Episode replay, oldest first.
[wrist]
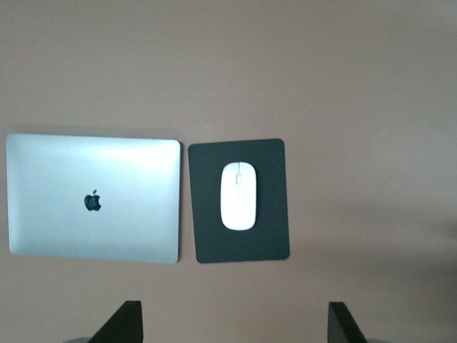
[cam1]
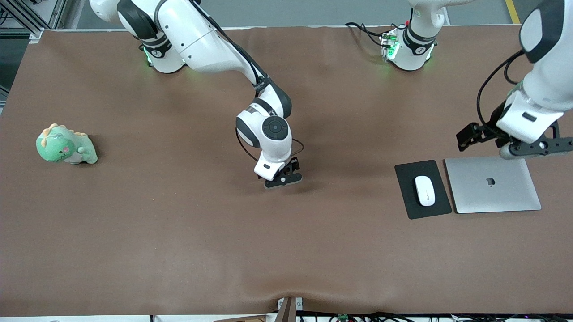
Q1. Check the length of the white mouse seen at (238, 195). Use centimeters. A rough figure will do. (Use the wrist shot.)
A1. Roughly 12 centimetres at its longest.

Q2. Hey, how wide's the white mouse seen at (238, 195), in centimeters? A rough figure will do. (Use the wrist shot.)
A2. 6 centimetres or so.

